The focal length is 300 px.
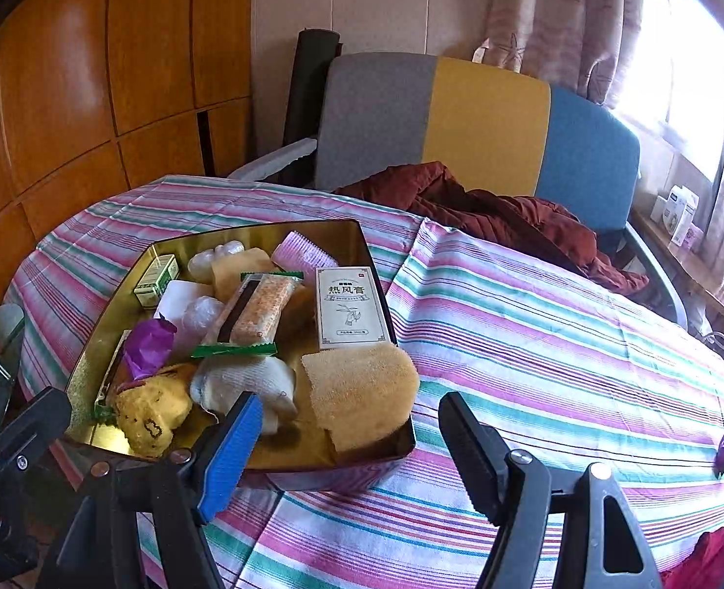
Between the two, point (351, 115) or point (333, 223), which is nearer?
point (333, 223)

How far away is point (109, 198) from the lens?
23.74 inches

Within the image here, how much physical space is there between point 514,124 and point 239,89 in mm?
1157

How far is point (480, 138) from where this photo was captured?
787mm

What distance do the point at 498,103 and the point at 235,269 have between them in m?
0.899

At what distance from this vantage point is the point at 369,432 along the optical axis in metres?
0.150

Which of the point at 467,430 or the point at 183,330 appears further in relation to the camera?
the point at 183,330

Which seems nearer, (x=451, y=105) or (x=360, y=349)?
(x=360, y=349)

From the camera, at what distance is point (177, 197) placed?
556mm

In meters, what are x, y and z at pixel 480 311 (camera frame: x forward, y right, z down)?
(0.321, 0.135, 0.018)

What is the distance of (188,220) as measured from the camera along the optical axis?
1.532ft

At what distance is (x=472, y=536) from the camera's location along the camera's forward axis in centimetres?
14.7

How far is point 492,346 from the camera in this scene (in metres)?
0.285

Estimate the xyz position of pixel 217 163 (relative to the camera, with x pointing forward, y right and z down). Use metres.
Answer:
(1.093, -0.609, -0.573)

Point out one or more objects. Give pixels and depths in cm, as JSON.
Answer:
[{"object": "chair", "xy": [483, 119], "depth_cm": 75.6}, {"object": "tan sponge", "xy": [361, 398], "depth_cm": 14.7}, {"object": "white cloth roll", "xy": [248, 382], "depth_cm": 18.1}, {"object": "dark red garment", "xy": [493, 207], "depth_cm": 53.3}, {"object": "purple wrapper", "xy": [147, 347], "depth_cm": 18.7}, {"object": "white printed box", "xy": [351, 305], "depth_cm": 23.7}]

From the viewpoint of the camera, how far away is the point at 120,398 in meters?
0.149

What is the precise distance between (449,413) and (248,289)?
19.7 cm

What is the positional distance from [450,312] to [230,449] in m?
0.276
